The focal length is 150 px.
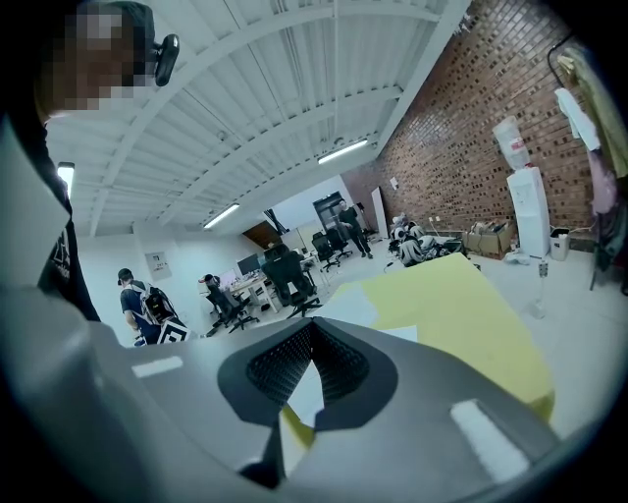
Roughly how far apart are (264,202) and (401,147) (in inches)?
148.74

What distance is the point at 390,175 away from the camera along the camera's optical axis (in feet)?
11.895

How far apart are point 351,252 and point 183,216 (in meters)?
4.992

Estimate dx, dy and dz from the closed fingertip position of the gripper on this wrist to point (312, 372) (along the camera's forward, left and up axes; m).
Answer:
(0.191, 0.000, -0.261)

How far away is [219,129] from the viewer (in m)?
1.499

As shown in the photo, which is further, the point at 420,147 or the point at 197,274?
the point at 197,274

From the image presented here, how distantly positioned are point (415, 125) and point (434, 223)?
1979 millimetres

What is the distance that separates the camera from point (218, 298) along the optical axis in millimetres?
2250

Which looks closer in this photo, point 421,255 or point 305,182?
point 421,255

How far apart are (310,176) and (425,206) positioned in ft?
9.833

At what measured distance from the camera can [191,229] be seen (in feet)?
11.406

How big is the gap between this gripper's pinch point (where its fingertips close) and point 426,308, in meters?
0.399

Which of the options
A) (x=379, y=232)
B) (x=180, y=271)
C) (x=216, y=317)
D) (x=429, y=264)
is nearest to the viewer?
(x=429, y=264)

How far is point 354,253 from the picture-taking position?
4708 mm

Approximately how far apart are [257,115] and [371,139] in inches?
118.49

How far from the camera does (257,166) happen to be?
9.281ft

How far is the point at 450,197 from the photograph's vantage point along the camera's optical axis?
1946 mm

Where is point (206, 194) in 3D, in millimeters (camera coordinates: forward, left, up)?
(2789, 2421, 1124)

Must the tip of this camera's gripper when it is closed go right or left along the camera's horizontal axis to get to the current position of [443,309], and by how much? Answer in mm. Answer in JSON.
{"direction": "right", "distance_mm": 330}

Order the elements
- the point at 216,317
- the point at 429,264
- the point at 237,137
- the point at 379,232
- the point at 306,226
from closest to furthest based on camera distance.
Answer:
1. the point at 429,264
2. the point at 237,137
3. the point at 216,317
4. the point at 306,226
5. the point at 379,232

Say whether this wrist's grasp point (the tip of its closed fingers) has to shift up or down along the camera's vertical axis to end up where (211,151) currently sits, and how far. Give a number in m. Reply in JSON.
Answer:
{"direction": "up", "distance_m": 1.490}

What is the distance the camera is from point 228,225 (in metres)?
4.248

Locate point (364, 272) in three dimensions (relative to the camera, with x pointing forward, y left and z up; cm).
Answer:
(283.9, -97.8, -55.8)

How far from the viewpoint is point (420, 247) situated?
6.844ft

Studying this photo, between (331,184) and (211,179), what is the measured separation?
4.016 m

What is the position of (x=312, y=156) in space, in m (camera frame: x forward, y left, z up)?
(3.384, 0.068, 2.182)

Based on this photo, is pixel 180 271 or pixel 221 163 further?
pixel 180 271
